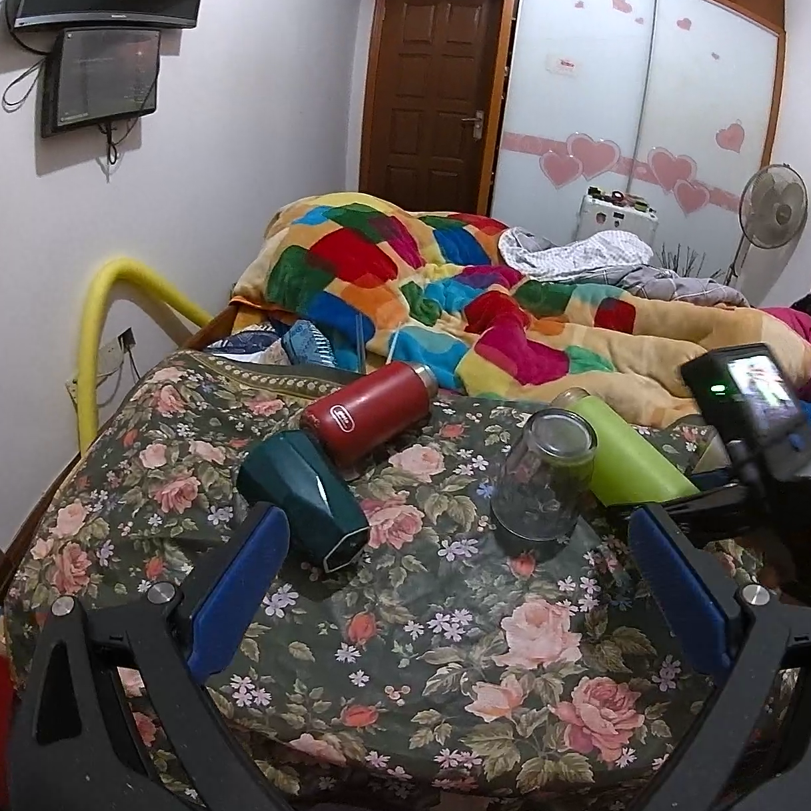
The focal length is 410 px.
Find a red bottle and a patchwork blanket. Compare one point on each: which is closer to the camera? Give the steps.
Red bottle: pixel (370, 410), depth ≈ 33.3 cm
Patchwork blanket: pixel (425, 284), depth ≈ 86.8 cm
Comparison: 33.3 < 86.8
Closer to the camera: red bottle
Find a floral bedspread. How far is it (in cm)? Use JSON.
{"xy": [466, 678], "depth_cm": 21.1}
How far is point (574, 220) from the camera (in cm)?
199.4
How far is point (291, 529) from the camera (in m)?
0.24
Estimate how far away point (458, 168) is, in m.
2.45
